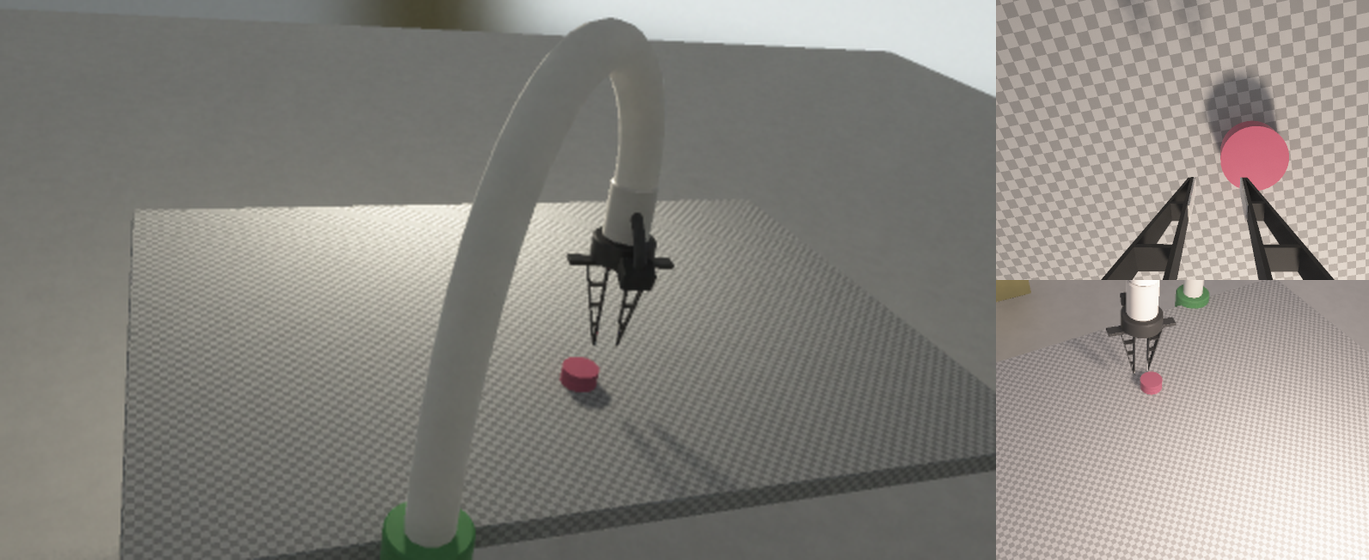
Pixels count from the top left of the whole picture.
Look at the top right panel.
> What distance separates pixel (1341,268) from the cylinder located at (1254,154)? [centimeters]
About 15.0 centimeters.
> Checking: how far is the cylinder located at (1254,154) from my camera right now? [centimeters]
About 15.3 centimeters.
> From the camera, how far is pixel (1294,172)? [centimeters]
About 17.3 centimeters.
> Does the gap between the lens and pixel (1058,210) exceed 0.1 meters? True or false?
True.
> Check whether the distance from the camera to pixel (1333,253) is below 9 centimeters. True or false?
False.
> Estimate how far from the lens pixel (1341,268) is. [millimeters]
About 186 millimeters.
